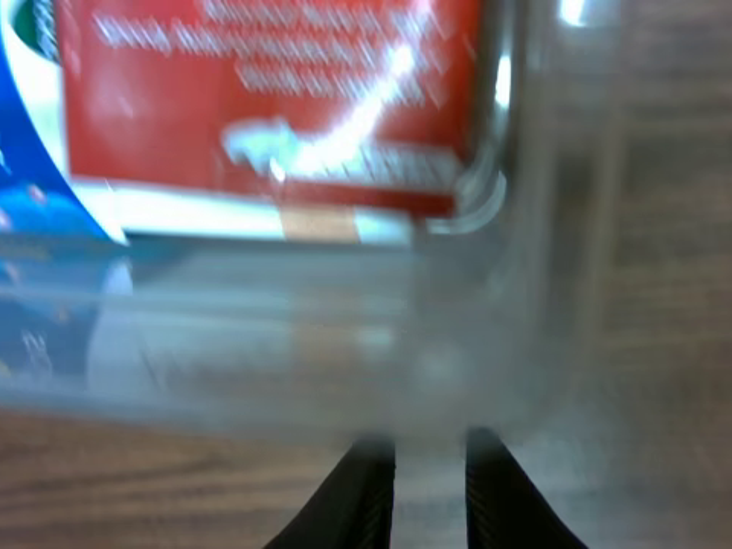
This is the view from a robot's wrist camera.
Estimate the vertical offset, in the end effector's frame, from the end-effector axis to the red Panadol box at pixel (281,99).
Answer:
60 mm up
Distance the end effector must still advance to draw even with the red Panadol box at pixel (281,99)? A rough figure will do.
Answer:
50 mm
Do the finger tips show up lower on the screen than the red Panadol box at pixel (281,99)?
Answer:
yes
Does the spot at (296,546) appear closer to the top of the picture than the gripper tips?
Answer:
no
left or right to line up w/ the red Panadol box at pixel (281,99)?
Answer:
left
